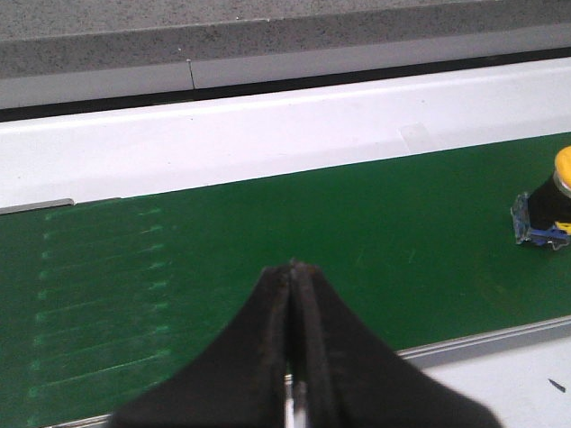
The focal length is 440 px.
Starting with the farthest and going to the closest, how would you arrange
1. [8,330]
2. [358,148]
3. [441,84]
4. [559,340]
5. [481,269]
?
[441,84] → [358,148] → [559,340] → [481,269] → [8,330]

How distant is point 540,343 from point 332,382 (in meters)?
0.36

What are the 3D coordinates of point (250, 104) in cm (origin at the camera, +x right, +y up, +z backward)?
(-3.9, 12.2, -49.1)

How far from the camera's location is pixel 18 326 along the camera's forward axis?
0.28 m

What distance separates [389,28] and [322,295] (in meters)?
0.43

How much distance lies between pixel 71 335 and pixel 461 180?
0.996 feet

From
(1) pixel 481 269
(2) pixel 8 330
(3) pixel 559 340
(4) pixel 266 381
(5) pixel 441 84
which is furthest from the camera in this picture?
(5) pixel 441 84

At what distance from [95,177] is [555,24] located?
52.9cm

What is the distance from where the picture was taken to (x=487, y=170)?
36.5cm

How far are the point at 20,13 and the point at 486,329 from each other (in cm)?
46.9

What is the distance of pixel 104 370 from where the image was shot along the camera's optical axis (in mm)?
272

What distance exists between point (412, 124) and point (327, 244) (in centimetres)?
22.8

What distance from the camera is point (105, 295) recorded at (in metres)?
0.30

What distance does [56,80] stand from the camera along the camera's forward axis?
0.44m

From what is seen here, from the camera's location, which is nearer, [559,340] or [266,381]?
[266,381]

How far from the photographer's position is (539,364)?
35.1cm

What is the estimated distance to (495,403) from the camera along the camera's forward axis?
1.099 feet

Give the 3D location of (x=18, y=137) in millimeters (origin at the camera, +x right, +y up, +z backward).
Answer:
(-268, 77, -449)

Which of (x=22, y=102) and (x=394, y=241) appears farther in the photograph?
(x=22, y=102)

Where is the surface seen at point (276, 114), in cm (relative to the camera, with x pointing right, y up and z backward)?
(-0.9, 10.9, -48.4)

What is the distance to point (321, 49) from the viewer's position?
0.47 metres

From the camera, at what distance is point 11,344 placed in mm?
278

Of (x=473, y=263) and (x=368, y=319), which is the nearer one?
(x=368, y=319)
